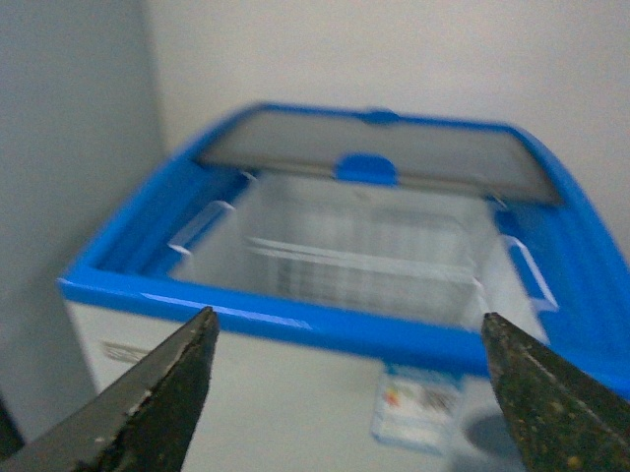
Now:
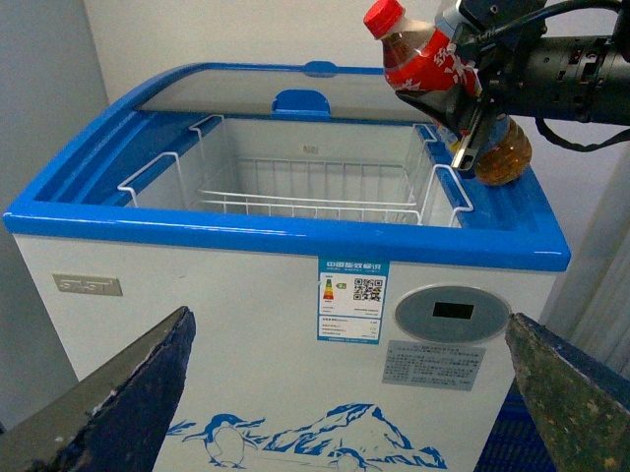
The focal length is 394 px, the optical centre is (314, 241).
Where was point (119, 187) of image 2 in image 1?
[175, 247]
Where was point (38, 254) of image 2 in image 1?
[90, 321]
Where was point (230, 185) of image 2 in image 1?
[278, 228]
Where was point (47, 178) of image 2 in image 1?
[105, 241]
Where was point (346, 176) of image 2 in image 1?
[400, 226]
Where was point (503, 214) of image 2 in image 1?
[596, 321]
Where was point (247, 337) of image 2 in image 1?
[295, 428]
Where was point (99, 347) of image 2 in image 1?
hidden
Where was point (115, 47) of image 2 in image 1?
[178, 87]
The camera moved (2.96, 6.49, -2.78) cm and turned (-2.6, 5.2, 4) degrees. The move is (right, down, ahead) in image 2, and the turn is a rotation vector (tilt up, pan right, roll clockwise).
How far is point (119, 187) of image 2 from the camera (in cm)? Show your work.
In image 1: (175, 247)
Lens distortion: small
Corrected for the turn = (175, 247) rotated by (2.6, -5.2, -4) degrees = (134, 240)
Shift in y = 240 − 187 = 53 px
Pixels from centre = 240 − 241 = -1 px
Depth = (focal length × move down − pixels from centre × move ahead) / shift = (394 × 6.49 − (-1) × (-2.78)) / 53 = (2557.06 − 2.78) / 53 = 2554.28 / 53 = 48.2 cm
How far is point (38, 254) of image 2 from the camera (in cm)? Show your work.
In image 1: (90, 321)
Lens distortion: small
Corrected for the turn = (90, 321) rotated by (2.6, -5.2, -4) degrees = (48, 324)
Shift in y = 324 − 254 = 70 px
Pixels from centre = 324 − 241 = 83 px
Depth = (focal length × move down − pixels from centre × move ahead) / shift = (394 × 6.49 − 83 × (-2.78)) / 70 = (2557.06 − (-230.74)) / 70 = 2787.8 / 70 = 39.8 cm
